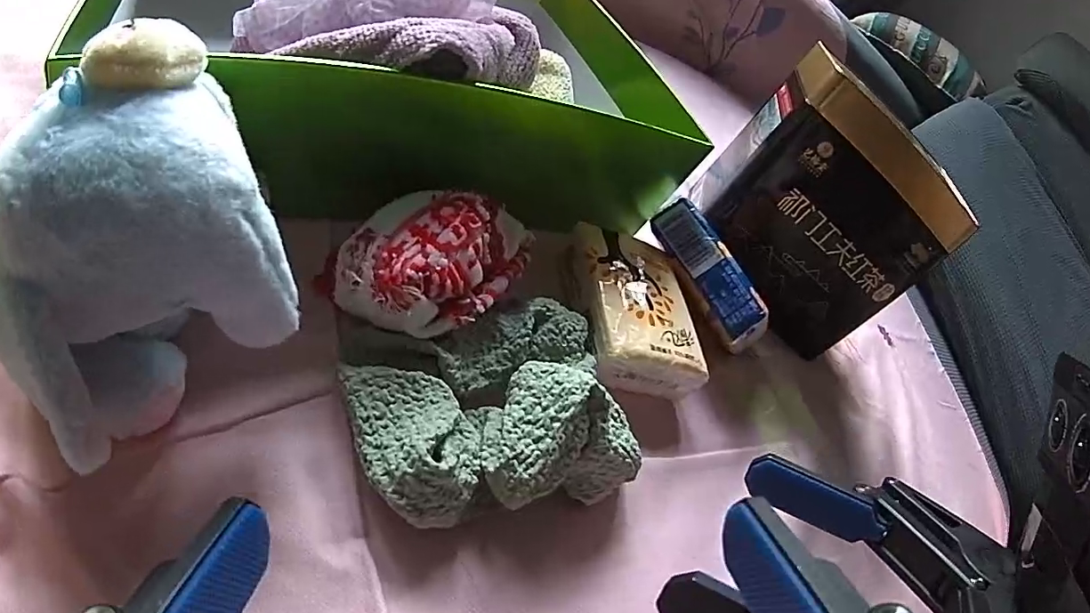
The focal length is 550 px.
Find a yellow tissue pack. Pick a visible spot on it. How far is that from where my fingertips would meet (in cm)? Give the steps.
Where the fingertips would meet: at (501, 489), depth: about 13.1 cm
Yellow tissue pack: at (625, 289), depth: about 21.8 cm
Forward = object depth - fingertip depth = 21.8 - 13.1 = 8.7 cm
Right of the fingertips: about 5.1 cm
Down from the fingertips: about -5.8 cm
Distance = sqrt(forward^2 + right^2 + down^2) = sqrt(8.7^2 + 5.1^2 + (-5.8)^2) = 11.6 cm
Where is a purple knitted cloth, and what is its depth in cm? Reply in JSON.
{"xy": [497, 52], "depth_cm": 17.9}
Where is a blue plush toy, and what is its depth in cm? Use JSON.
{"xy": [126, 216], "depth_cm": 7.7}
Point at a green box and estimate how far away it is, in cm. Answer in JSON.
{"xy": [339, 141], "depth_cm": 16.9}
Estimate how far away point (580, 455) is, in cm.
16.1
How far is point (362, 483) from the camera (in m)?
0.154
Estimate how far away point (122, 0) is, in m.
0.165
